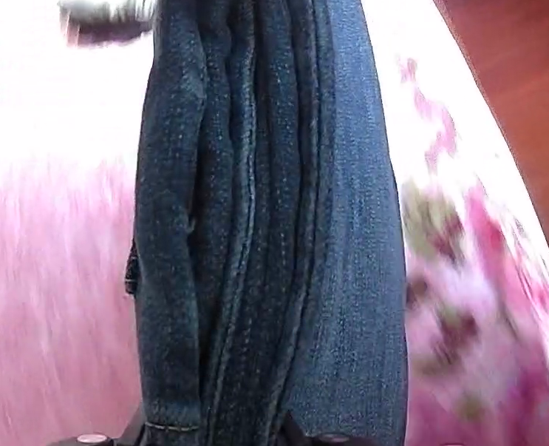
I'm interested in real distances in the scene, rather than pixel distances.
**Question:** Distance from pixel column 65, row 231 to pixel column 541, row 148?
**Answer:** 0.763 metres

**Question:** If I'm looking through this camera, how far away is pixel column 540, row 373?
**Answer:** 0.322 metres

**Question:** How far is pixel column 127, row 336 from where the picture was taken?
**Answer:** 0.560 metres

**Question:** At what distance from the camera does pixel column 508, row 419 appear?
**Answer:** 0.321 metres

